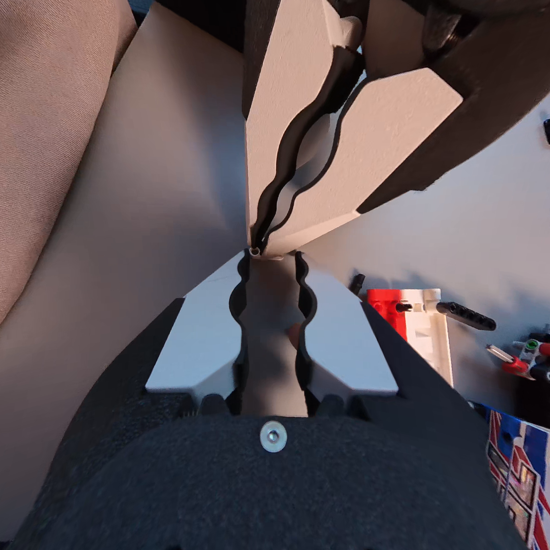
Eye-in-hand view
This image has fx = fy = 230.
Between pixel (496, 392) and pixel (261, 126), the one more in the foreground is pixel (261, 126).
Along the camera's viewing axis, pixel (497, 273) is 166 mm out.
The estimated distance from pixel (497, 273) to pixel (543, 359) is 59 mm.
The direct distance between pixel (138, 245) and pixel (496, 392) works out to 258 mm.
Pixel (543, 359) lies at roughly 139 mm from the camera.
